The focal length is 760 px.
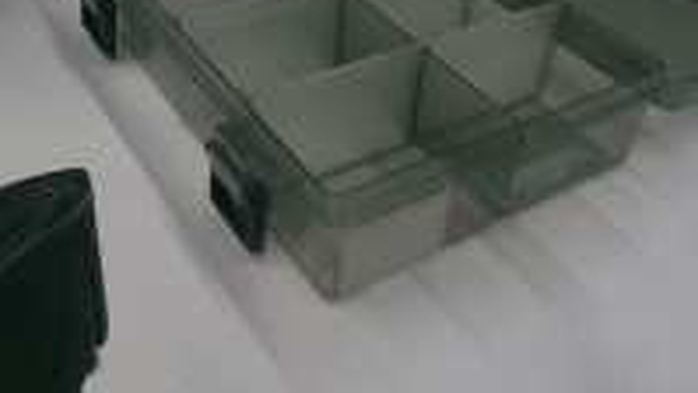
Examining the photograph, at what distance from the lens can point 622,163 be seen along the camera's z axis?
269 mm

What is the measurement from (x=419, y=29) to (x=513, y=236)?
106 millimetres

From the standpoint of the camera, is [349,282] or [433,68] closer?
[349,282]

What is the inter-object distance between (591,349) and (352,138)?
9.8 cm

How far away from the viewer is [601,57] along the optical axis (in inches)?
10.22

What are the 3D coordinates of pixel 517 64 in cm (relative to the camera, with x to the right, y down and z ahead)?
(6.2, -4.8, 27.3)

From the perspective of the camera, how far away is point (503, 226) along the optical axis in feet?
0.793

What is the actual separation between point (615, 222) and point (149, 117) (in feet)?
0.539

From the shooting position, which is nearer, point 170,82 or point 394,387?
point 394,387

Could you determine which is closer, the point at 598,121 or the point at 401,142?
the point at 598,121

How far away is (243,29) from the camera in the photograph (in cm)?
25.8

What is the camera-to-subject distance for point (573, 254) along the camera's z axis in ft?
0.771

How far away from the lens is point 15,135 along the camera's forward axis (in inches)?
10.29

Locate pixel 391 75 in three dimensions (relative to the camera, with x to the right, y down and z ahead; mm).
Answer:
(14, -38, 238)

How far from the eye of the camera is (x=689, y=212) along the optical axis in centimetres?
25.3

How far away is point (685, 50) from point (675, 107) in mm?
79

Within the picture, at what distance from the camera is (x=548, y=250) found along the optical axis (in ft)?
0.771

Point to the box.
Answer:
(377, 57)
